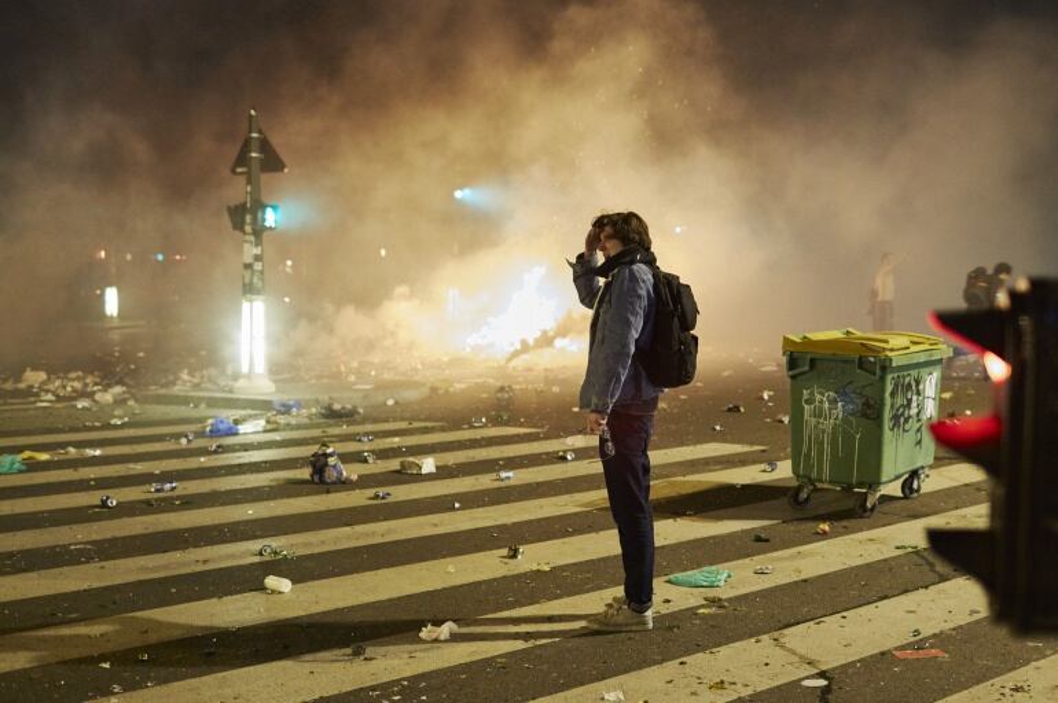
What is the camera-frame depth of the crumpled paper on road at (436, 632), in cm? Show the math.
Edges: (418, 634), (458, 629)
Physical span across the line of sight: about 17.0 cm
Span in the image = sqrt((458 - 418)^2 + (634 - 629)^2) = 40 px
Focal length: about 1150 px
Distance = focal length * physical span / span in the image = 1150 * 17.0 / 40 = 488.8 cm
